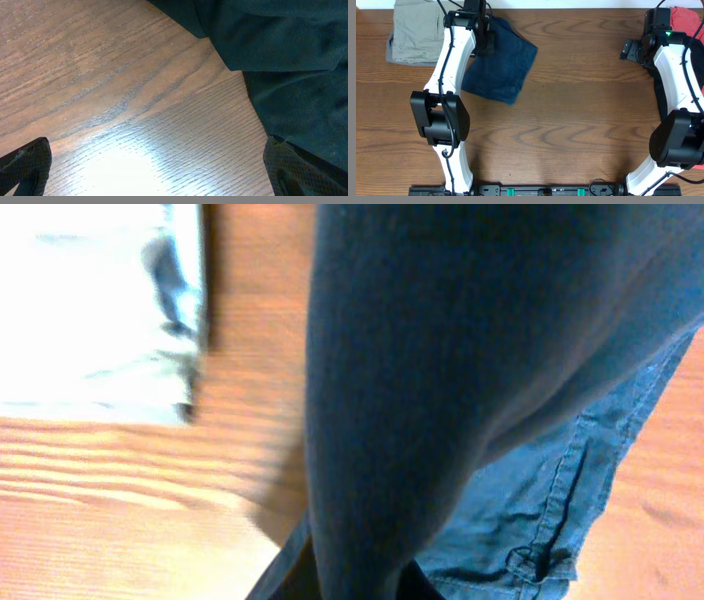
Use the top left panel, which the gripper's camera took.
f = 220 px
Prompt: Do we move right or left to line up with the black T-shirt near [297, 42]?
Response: Right, no doubt.

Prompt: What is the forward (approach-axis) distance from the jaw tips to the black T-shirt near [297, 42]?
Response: It's 13.2 cm.

